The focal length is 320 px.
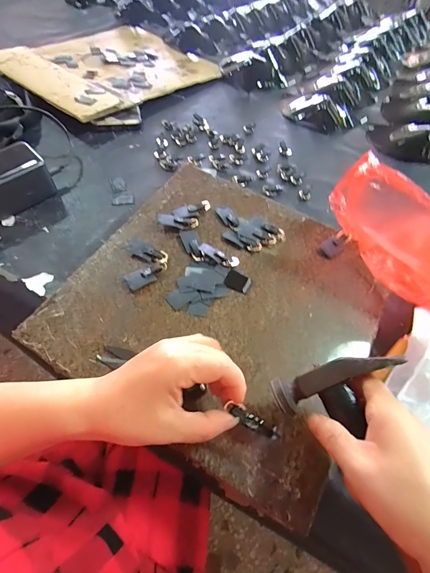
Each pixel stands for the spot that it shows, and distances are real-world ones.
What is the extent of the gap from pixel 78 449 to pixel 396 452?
0.34 m

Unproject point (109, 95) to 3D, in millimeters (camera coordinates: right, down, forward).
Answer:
(-163, -296, 501)

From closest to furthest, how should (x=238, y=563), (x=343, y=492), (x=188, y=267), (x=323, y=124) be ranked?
1. (x=343, y=492)
2. (x=188, y=267)
3. (x=323, y=124)
4. (x=238, y=563)

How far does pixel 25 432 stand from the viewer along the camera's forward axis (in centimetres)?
21.1

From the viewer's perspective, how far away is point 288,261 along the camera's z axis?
362 millimetres

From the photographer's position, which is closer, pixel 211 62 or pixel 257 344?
pixel 257 344

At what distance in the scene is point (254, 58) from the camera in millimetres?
612

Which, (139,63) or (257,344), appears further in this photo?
(139,63)

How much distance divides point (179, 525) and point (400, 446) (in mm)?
241

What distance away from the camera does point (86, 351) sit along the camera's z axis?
293 millimetres

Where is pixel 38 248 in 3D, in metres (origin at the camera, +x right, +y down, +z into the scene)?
(-0.204, -0.044, 0.374)

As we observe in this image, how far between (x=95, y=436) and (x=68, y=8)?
97.2 cm

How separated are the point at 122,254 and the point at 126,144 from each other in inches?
8.82

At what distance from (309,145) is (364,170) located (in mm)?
291

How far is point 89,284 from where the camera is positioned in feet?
1.08

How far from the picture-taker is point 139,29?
71.9 centimetres

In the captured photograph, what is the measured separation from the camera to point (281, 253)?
0.37 m

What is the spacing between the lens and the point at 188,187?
415 millimetres

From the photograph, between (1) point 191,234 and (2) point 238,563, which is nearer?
(1) point 191,234

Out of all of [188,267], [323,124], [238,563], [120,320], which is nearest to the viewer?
[120,320]

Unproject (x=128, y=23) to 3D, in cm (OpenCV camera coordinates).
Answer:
(-19.6, -59.2, 72.8)

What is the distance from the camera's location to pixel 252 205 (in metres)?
0.40

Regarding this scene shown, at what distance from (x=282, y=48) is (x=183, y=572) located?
87.2 cm
